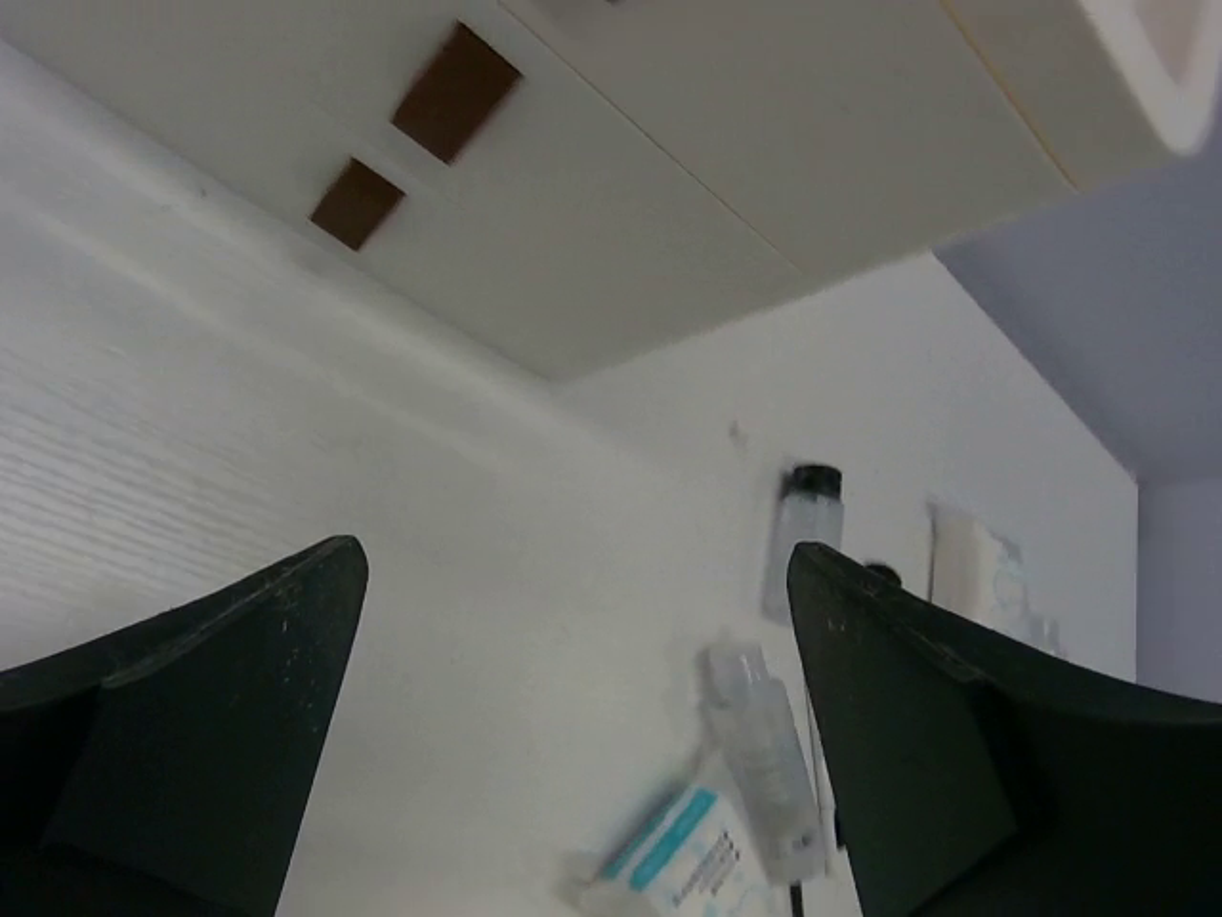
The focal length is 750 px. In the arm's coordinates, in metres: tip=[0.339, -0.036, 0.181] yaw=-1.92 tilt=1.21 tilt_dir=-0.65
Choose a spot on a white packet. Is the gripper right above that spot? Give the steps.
White packet: pixel (690, 864)
Where the gripper would land: (311, 591)
Gap right in the picture: about 0.156 m
Gap up in the picture: about -0.112 m
Picture right, in the arm's axes = (cos(yaw), sin(yaw)) = (cos(-1.92), sin(-1.92)) = (-0.342, -0.940)
Picture up, in the arm's axes = (-sin(yaw), cos(yaw)) = (0.940, -0.342)
Move = gap right * picture right + gap up * picture up = 0.156 * (-0.342, -0.940) + (-0.112) * (0.940, -0.342) = (-0.159, -0.108) m
Goal = tip + move = (0.339, -0.036) + (-0.159, -0.108) = (0.180, -0.144) m
Distance to move = sqrt((-0.159)^2 + (-0.108)^2) = 0.192 m
Lined up (within 0.02 m)? 0.192 >= 0.02, so no
